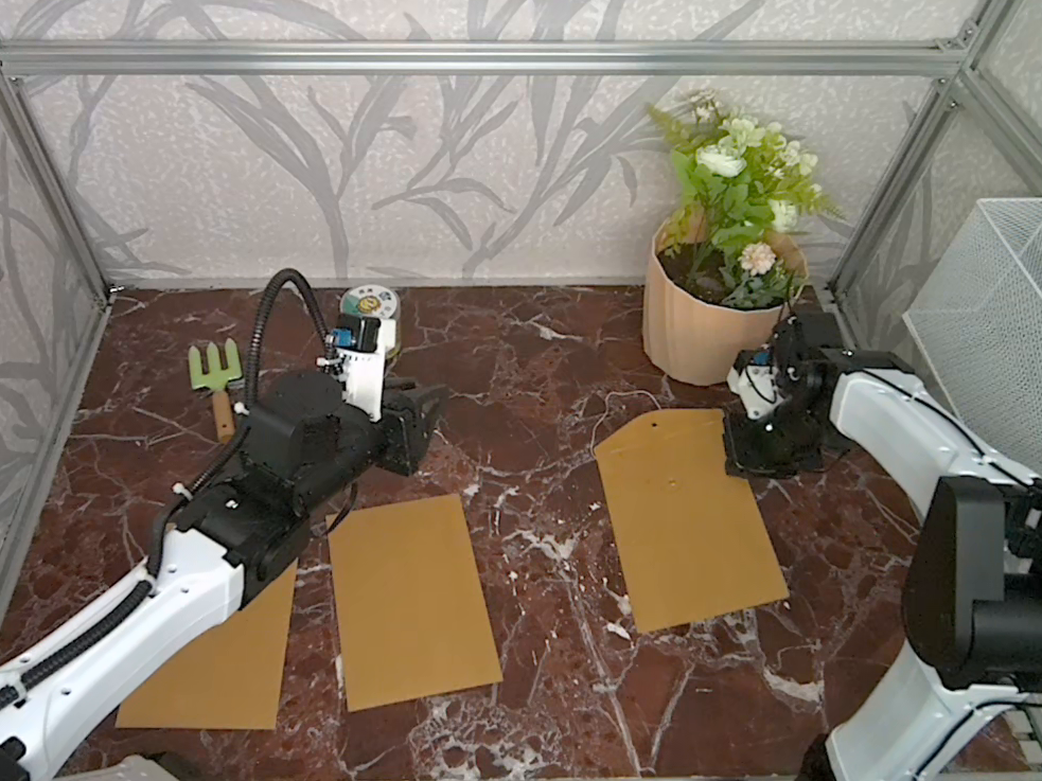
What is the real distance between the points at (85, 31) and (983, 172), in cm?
112.1
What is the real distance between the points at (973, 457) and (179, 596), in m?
0.551
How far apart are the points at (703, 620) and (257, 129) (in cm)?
83.7
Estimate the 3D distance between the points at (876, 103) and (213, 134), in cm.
89.0
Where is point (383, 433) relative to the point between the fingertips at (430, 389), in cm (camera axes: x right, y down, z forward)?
-4.2, 3.5, -8.6
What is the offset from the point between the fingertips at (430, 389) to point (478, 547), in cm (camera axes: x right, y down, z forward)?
5.6, 19.9, 16.9
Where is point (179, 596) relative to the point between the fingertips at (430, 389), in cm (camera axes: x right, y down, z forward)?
-16.4, 12.4, -25.9
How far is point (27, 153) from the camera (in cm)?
103.3
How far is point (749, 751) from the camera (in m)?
0.809
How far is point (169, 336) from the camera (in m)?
1.169
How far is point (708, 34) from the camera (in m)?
0.970
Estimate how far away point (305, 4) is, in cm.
92.6
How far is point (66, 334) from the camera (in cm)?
119.1
